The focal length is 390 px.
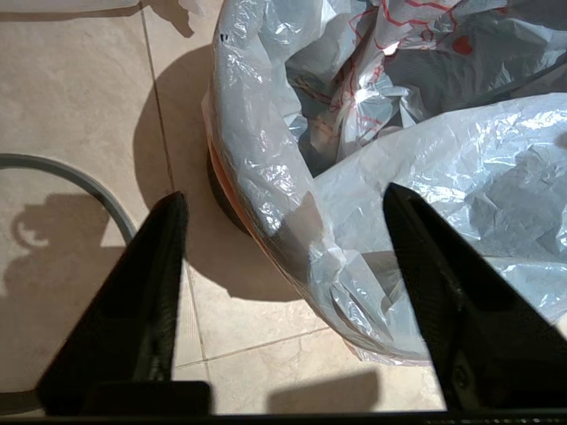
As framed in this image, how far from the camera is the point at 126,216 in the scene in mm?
403

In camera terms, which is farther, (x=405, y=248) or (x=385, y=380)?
(x=385, y=380)

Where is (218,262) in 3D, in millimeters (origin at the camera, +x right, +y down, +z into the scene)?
(-77, 57, 436)

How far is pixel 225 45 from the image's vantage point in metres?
0.160

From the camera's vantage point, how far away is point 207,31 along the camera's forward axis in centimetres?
43.3

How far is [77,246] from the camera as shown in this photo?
0.386 meters

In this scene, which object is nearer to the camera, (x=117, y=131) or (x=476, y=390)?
(x=476, y=390)

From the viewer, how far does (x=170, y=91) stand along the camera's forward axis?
419 millimetres

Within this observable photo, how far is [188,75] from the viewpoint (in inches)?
16.76

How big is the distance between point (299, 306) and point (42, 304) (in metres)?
0.285

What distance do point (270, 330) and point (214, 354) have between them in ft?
0.234

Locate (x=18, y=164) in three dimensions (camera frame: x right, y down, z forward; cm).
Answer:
(-27.2, -4.9, 36.7)

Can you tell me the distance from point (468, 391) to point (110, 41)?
1.465 feet

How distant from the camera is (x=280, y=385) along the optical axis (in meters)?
0.457

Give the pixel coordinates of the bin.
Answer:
[221, 198]

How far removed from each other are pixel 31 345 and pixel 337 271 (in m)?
0.364

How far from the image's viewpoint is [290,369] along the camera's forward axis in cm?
46.1
